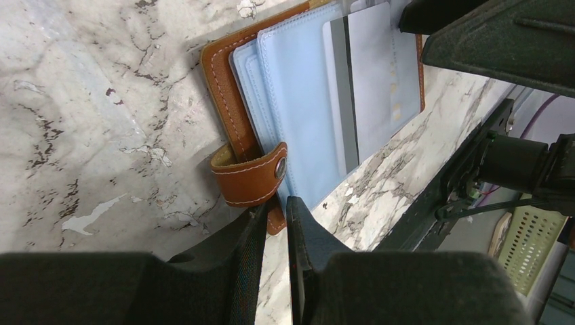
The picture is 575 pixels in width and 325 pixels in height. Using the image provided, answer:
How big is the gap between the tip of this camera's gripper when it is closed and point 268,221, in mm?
11

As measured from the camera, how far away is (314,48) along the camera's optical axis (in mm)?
131

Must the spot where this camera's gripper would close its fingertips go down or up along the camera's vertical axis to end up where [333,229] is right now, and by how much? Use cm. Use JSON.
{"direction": "down", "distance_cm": 2.7}

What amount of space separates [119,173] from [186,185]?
0.03m

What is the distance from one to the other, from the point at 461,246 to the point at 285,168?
0.46 meters

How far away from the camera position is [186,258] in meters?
0.07

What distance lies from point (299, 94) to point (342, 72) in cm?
3.2

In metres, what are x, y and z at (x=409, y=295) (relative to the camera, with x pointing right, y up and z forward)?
(0.013, -0.014, 0.031)

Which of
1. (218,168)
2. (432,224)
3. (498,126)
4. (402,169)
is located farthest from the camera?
(498,126)

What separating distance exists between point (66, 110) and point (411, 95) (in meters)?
0.20

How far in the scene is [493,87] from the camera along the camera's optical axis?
1.161 feet

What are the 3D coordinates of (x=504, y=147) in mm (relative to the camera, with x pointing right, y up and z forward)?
(251, 22, 342)

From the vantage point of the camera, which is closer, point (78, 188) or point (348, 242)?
point (78, 188)

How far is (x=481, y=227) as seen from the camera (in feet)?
1.74

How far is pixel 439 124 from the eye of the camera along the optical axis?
0.911ft

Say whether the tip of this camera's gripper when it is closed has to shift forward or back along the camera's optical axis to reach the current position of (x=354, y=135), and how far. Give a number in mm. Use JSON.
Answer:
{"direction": "forward", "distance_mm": 23}

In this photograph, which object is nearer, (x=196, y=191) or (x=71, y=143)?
(x=71, y=143)

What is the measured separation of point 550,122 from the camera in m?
0.57

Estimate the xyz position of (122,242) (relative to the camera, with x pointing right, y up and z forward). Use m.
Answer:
(-0.064, -0.029, 0.111)

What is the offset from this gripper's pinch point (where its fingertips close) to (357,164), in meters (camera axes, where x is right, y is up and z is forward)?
(0.049, 0.019, 0.035)

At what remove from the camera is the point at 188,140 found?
0.12 meters

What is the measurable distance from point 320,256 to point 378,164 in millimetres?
163

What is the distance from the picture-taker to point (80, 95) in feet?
0.29

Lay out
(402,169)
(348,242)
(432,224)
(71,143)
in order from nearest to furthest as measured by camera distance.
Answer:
(71,143)
(348,242)
(402,169)
(432,224)

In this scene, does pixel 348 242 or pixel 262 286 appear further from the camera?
pixel 348 242

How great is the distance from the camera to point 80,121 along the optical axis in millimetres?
92

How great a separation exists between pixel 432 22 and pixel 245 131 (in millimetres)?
130
